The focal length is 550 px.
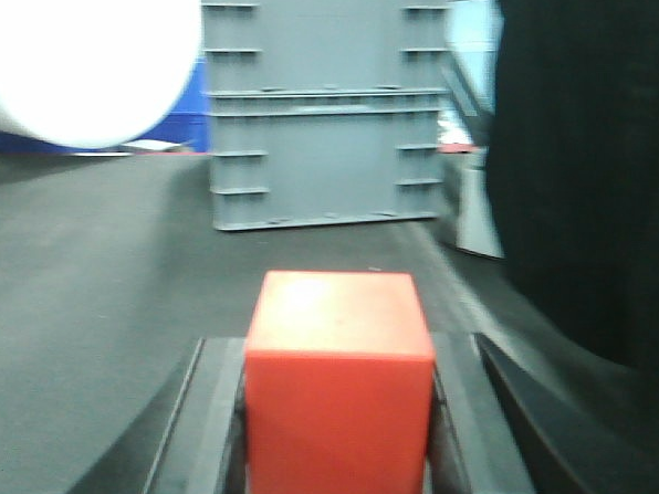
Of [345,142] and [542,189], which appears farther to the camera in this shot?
[345,142]

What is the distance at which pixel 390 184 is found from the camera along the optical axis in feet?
3.134

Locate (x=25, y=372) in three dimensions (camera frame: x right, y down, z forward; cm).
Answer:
(-30.9, 12.8, 56.8)

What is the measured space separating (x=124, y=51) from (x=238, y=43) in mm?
599

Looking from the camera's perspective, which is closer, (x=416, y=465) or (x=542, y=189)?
(x=416, y=465)

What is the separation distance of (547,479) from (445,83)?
0.860 m

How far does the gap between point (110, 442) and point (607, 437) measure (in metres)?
0.478

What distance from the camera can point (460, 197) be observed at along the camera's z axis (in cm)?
109.0

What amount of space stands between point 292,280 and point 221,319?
57.6cm

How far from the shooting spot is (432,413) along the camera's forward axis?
9.7 centimetres

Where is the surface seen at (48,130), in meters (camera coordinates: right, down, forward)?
(-0.619, -0.257, 1.204)

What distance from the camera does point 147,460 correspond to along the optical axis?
0.076m

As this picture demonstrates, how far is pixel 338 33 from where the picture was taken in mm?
842

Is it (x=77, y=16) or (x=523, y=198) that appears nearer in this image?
(x=523, y=198)

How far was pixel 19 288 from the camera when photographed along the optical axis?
2.418 ft

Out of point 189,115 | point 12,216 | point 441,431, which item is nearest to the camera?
point 441,431

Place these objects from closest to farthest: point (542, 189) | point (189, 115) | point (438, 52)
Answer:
point (542, 189)
point (438, 52)
point (189, 115)

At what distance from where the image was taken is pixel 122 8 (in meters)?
1.269

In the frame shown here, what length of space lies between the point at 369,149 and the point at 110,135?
2.405 feet

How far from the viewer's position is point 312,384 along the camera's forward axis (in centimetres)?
9.3

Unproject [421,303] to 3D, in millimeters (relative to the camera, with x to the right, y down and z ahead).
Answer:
(121, 74, 719)

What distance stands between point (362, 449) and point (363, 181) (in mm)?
861

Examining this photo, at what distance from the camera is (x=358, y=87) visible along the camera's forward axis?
879 mm
